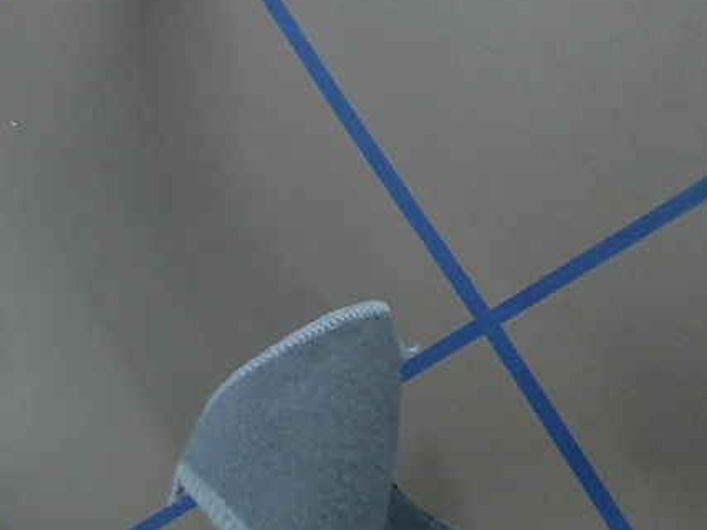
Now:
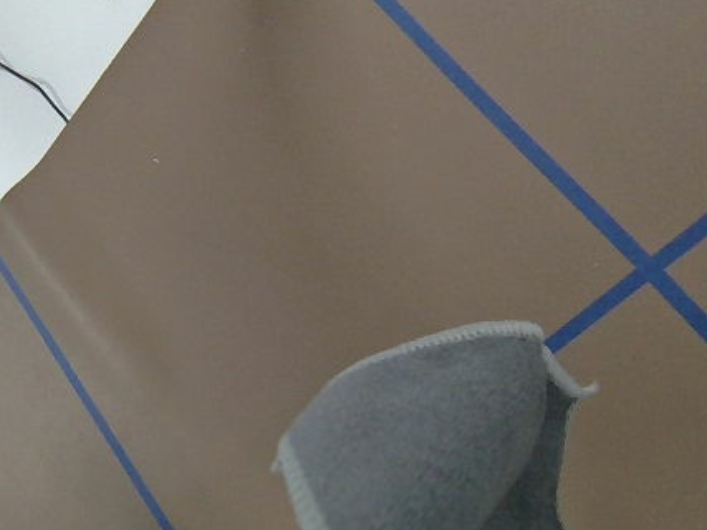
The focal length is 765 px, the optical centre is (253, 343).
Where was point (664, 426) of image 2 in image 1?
[483, 479]
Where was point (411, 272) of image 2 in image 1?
[262, 286]
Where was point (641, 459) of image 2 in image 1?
[457, 508]
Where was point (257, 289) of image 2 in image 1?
[104, 278]
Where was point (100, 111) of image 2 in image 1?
out of view
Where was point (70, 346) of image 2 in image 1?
out of view
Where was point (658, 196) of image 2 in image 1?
[508, 249]
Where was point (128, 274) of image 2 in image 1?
out of view
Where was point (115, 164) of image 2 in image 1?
out of view
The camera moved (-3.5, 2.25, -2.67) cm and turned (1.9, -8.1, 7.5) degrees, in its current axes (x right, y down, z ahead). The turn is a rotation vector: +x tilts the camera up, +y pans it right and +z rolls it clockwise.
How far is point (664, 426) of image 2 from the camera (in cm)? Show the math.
Match in image 1: (483, 479)
Lens distortion: small
Corrected for the turn = (483, 479) rotated by (-1.9, 8.1, -7.5) degrees = (628, 473)
Disparity in y = 473 − 426 = 47 px
Pixels from centre = 473 − 343 = 130 px
Depth = (focal length × move down − pixels from centre × move ahead) / disparity = (765 × 2.25 − 130 × (-2.67)) / 47 = (1721.25 − (-347.1)) / 47 = 2068.35 / 47 = 44.0 cm
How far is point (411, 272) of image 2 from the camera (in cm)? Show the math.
Match in image 1: (262, 286)
Lens distortion: small
Corrected for the turn = (262, 286) rotated by (-1.9, 8.1, -7.5) degrees = (365, 303)
Disparity in x = 365 − 411 = -46 px
Pixels from centre = 365 − 253 = 112 px
Depth = (focal length × move right − pixels from centre × move ahead) / disparity = (765 × (-3.5) − 112 × (-2.67)) / (-46) = (-2677.5 − (-299.04)) / (-46) = -2378.46 / (-46) = 51.7 cm
